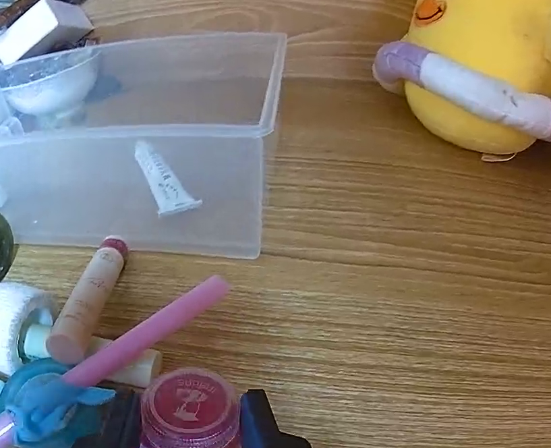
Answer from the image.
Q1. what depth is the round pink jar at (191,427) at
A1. 107 millimetres

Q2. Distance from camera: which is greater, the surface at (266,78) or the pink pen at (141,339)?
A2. the surface at (266,78)

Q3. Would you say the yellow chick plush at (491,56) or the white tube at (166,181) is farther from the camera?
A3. the yellow chick plush

